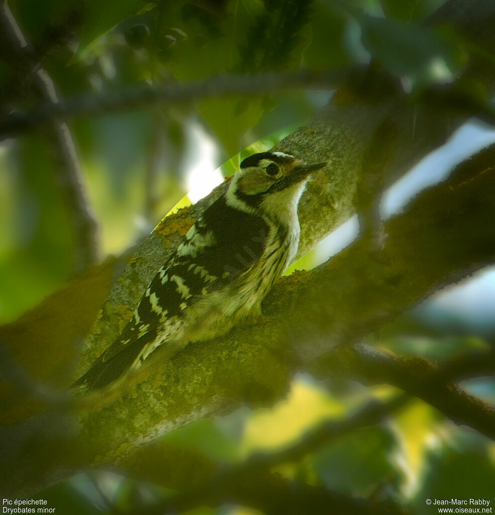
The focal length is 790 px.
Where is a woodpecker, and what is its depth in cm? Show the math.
Location: (217, 267)
Edge pixels: (95, 388), (309, 164)
Size in the image = sqrt((309 - 95)**2 + (388 - 164)**2) = 310 px
Physical size ~ 13.6 cm
Depth = focal length * physical size / size in the image = 790 * 13.6 / 310 = 34.7 cm
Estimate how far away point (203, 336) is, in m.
0.329
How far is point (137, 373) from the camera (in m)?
0.310
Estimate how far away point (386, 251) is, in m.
0.286
